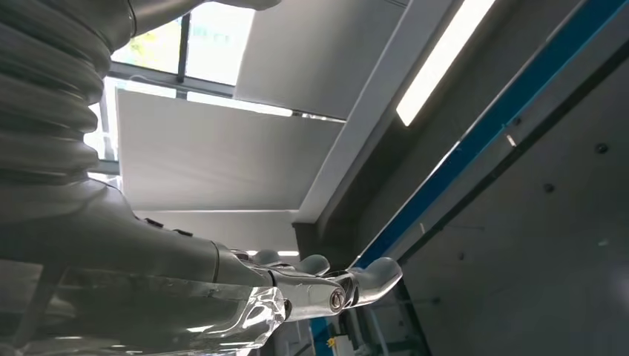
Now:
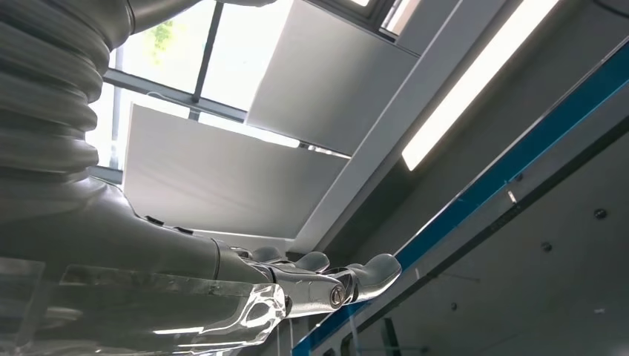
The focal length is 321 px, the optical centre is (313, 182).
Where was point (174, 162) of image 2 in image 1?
[169, 145]
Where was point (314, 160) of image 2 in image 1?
[309, 128]
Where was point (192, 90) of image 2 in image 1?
[175, 70]
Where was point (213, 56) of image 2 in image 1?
[192, 31]
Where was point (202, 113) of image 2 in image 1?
[189, 93]
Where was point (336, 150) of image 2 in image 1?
[330, 116]
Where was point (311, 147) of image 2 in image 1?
[305, 115]
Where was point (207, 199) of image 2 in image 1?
[207, 180]
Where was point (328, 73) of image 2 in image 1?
[312, 34]
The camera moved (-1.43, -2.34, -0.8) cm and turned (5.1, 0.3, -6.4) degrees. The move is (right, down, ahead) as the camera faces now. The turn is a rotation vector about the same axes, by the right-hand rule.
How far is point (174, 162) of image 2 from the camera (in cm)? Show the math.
Match in image 1: (169, 145)
Lens distortion: small
With the camera's turn undone = (169, 145) rotated by (-5.1, -0.3, 6.4) degrees = (172, 158)
Disparity in y = 158 − 162 = -4 px, too small to triangulate
Depth ≈ 198.3 cm
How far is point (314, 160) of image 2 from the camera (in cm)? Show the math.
Match in image 1: (309, 128)
Lens distortion: small
With the camera's turn undone = (309, 128) rotated by (-5.1, -0.3, 6.4) degrees = (312, 157)
Disparity in y = 157 − 160 = -3 px, too small to triangulate
Depth ≈ 212.5 cm
